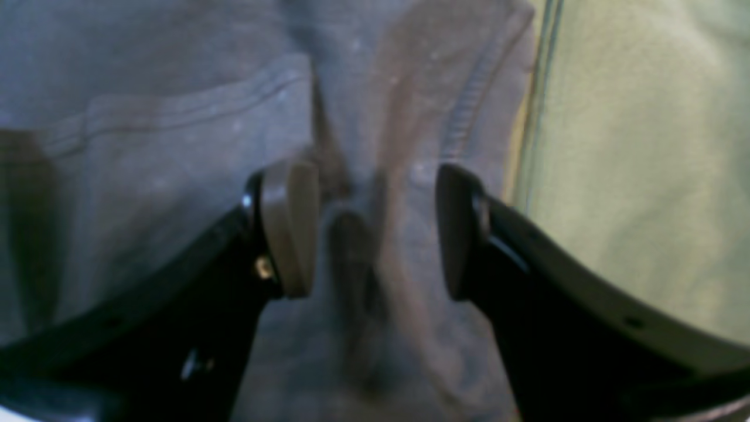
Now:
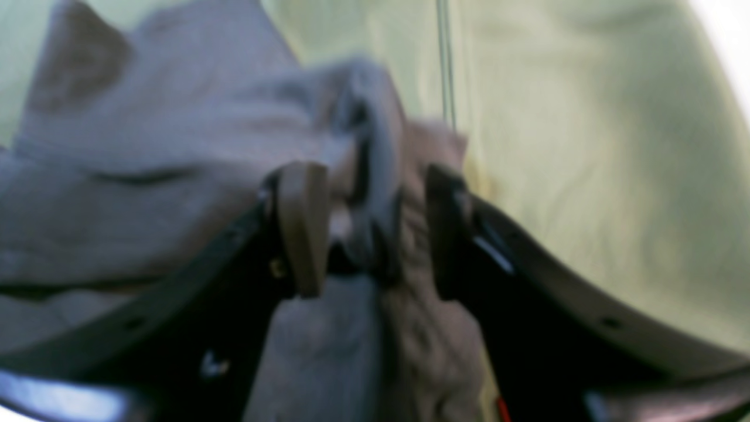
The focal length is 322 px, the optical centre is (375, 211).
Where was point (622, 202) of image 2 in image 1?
[687, 232]
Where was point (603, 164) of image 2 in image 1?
[686, 185]
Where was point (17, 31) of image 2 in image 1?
out of view
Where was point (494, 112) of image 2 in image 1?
[594, 93]
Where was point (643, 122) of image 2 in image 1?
[747, 141]
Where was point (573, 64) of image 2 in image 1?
[706, 39]
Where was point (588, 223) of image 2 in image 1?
[645, 250]
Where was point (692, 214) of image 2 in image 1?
[745, 256]
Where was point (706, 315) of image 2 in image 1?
hidden
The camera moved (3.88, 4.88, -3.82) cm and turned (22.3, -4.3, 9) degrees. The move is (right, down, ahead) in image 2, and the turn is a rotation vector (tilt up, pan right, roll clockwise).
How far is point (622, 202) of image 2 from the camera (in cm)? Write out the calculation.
Same point in image 1: (687, 232)
Lens distortion: small
With the camera's turn undone = (687, 232) rotated by (-22.3, 4.3, -9) degrees = (776, 312)
Shift in x = 776 − 622 = 154 px
Pixels from centre = 776 − 375 = 401 px
Depth = (focal length × move right − pixels from centre × move ahead) ÷ shift = (322 × 3.88 − 401 × (-3.82)) ÷ 154 = (1249.36 − (-1531.82)) ÷ 154 = 2781.18 ÷ 154 = 18.1 cm
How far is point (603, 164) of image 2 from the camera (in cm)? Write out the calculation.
Same point in image 1: (686, 185)
Lens distortion: small
With the camera's turn undone = (686, 185) rotated by (-22.3, 4.3, -9) degrees = (743, 259)
Shift in x = 743 − 603 = 140 px
Pixels from centre = 743 − 375 = 368 px
Depth = (focal length × move right − pixels from centre × move ahead) ÷ shift = (322 × 3.88 − 368 × (-3.82)) ÷ 140 = (1249.36 − (-1405.76)) ÷ 140 = 2655.12 ÷ 140 = 19.0 cm
